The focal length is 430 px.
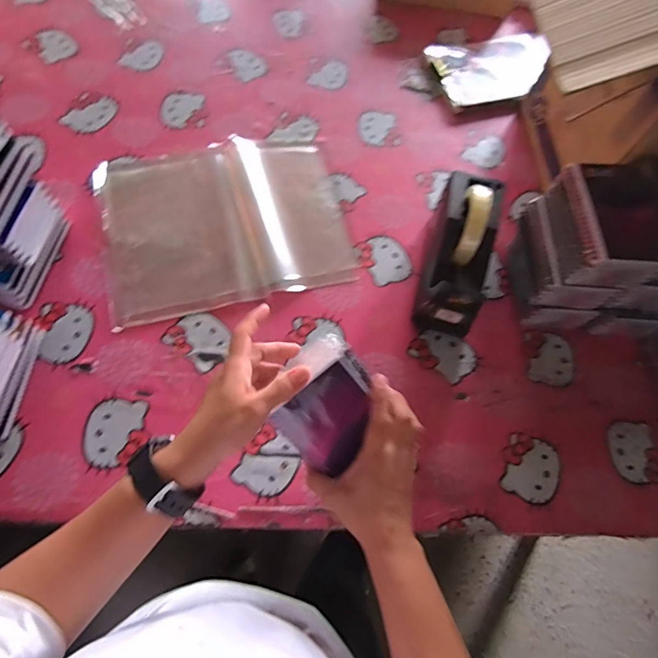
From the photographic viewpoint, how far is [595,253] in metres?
0.453

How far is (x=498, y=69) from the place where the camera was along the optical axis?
2.560ft

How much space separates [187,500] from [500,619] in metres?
1.247

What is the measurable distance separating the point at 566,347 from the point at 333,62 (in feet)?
2.032

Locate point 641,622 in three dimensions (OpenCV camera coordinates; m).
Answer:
(0.879, 0.825, 1.206)

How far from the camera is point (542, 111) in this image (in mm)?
705

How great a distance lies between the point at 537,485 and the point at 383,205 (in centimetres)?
43.7

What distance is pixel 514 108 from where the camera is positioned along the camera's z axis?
0.760m

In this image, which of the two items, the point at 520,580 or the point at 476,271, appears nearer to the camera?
the point at 476,271

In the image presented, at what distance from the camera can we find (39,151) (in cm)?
63.7

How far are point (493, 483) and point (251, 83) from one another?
72.7cm

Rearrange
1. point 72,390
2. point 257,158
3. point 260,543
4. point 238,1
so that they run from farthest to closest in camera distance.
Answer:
point 260,543, point 238,1, point 257,158, point 72,390

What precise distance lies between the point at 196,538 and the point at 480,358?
903mm

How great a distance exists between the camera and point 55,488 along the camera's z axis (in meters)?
0.476

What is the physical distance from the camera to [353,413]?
0.406m

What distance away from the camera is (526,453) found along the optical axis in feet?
1.748

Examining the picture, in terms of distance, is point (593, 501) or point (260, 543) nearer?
point (593, 501)

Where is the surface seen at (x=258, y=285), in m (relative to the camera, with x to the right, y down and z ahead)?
(-0.096, -0.059, 0.584)

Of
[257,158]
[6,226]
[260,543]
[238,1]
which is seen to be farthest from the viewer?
[260,543]

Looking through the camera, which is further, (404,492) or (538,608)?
(538,608)

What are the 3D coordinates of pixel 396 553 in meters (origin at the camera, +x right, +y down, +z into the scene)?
(0.057, 0.190, 0.363)

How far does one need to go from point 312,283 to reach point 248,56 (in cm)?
46.2

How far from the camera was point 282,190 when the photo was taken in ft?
2.115
